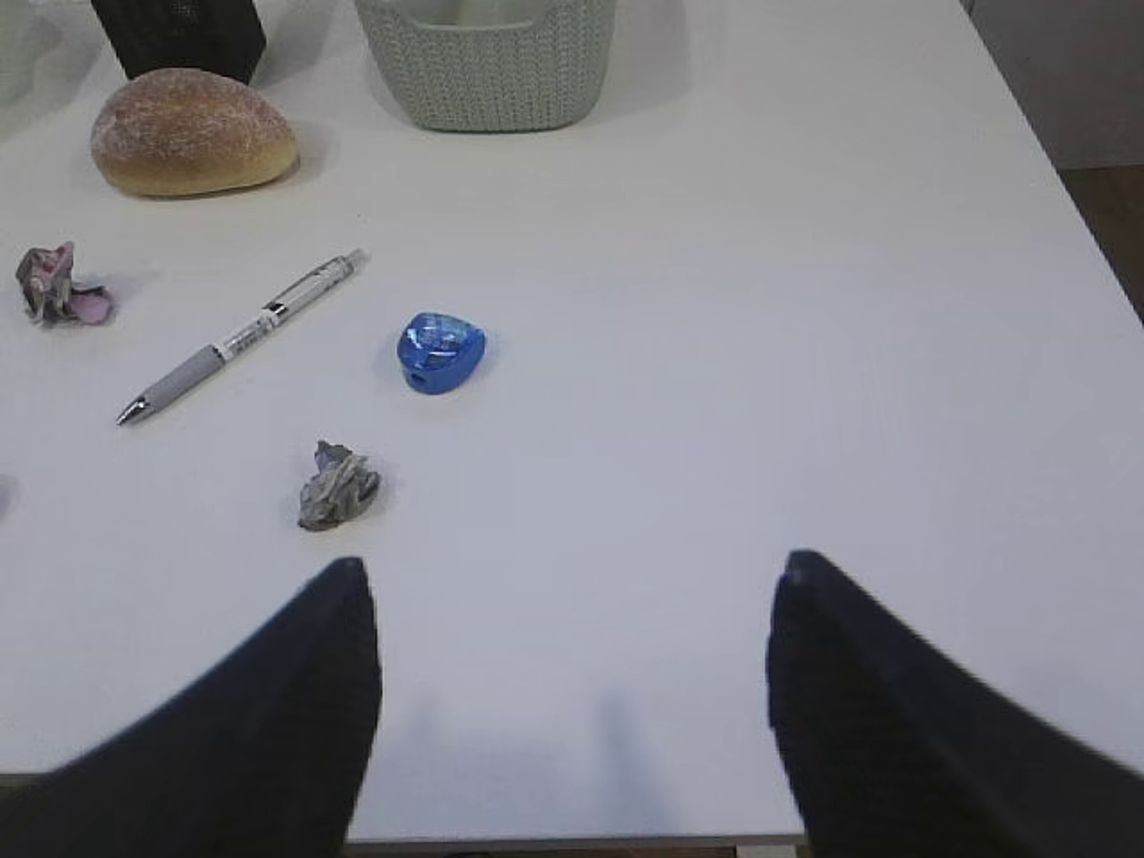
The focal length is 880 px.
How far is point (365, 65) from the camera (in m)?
0.60
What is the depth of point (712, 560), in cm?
35.8
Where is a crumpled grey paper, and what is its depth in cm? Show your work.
Pixel: (336, 488)
Endpoints: (326, 529), (352, 453)
Size in the image = sqrt((352 - 326)^2 + (529 - 453)^2) = 80 px
Real size ≈ 3.4 cm
Distance = focal length * real size / size in the image = 880 * 3.4 / 80 = 37.4 cm
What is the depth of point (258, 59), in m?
0.61
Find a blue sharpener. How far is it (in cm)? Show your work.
Pixel: (442, 349)
Endpoints: (397, 353), (485, 353)
Size in the image = 485 - 397 = 88 px
Real size ≈ 4.2 cm
Distance = focal length * real size / size in the image = 880 * 4.2 / 88 = 42.0 cm
